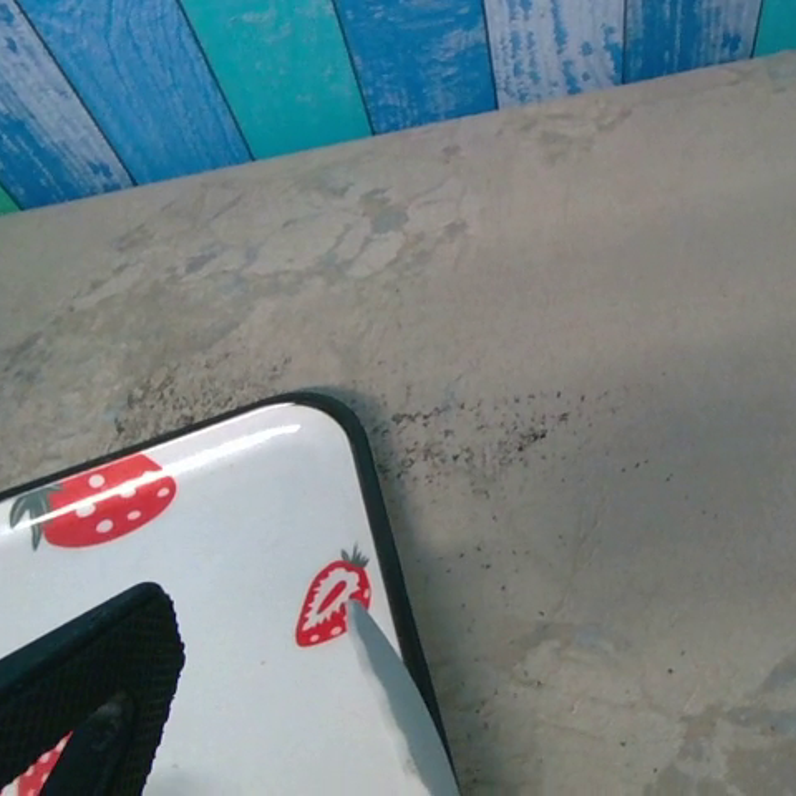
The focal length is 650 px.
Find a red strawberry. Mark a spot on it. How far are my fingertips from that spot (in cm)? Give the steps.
Where the fingertips would meet: at (491, 615), depth: about 9.6 cm
Red strawberry: at (100, 504), depth: about 31.8 cm
Forward = object depth - fingertip depth = 31.8 - 9.6 = 22.2 cm
Right of the fingertips: about -18.9 cm
Down from the fingertips: about 2.2 cm
Straight-line distance = sqrt(forward^2 + right^2 + down^2) = sqrt(22.2^2 + (-18.9)^2 + 2.2^2) = 29.2 cm
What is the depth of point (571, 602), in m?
0.262
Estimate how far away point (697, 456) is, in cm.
28.9
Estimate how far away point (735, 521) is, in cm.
27.0
